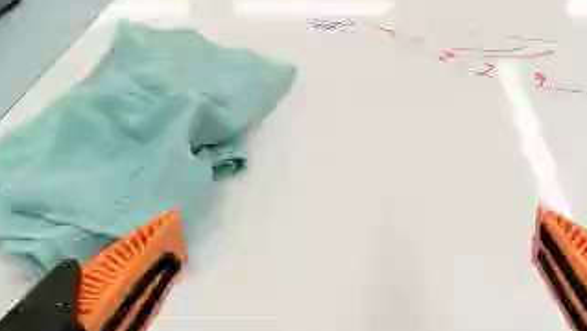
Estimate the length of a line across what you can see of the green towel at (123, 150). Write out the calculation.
Physical size ≈ 22.9 cm
Edges: (9, 253), (237, 48)
Apparent size = √((237 - 9)² + (253 - 48)²) = 307 px
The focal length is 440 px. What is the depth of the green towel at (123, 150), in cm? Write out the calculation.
Distance from the camera = focal length × physical size / apparent size = 440 × 22.9 / 307 = 32.8 cm
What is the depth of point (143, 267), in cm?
14.7
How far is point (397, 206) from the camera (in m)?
0.290
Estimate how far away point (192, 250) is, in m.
0.263
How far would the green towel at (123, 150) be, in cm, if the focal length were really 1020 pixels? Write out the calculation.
Distance from the camera = focal length × physical size / apparent size = 1020 × 22.9 / 307 = 76.1 cm
